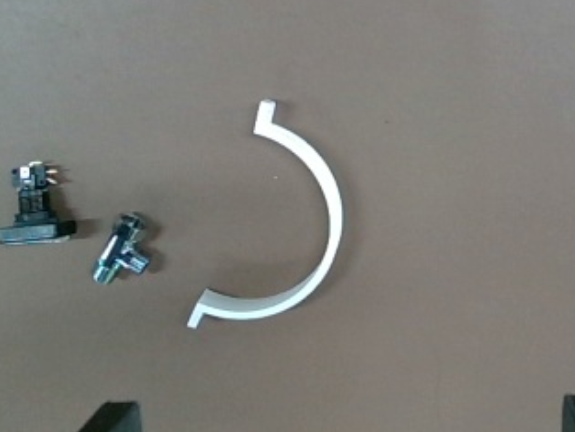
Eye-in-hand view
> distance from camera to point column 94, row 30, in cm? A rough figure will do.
58
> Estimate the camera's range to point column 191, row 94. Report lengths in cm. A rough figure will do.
58
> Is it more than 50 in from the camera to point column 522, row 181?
no
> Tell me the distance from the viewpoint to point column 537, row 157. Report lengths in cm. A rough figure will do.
54
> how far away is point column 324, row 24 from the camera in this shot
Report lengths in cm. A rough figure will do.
54
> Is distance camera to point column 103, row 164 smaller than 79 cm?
yes
